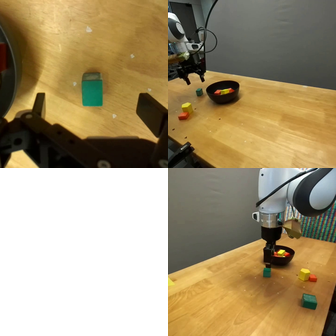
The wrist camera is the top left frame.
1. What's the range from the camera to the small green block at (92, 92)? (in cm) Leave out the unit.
20.3
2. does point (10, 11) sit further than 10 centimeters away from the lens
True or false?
true
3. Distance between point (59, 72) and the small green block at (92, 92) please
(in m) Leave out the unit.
0.058
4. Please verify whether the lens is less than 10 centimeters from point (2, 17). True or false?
false
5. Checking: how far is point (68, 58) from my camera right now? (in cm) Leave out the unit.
22.5
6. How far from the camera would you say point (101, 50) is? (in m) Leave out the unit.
0.221
